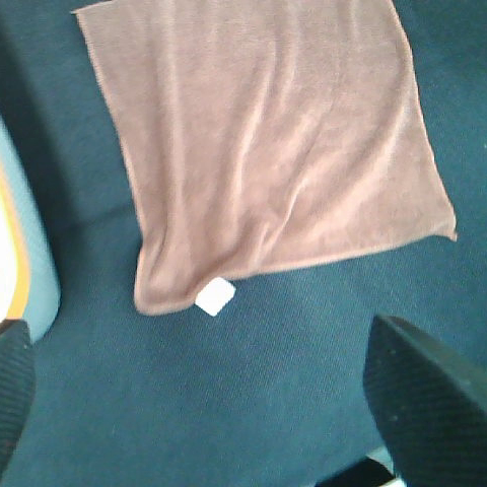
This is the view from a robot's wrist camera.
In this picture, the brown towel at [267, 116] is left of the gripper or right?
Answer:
right
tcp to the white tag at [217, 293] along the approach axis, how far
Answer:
302 millimeters
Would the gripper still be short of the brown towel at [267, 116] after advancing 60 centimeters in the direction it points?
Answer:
no
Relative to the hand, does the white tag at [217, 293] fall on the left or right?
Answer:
right
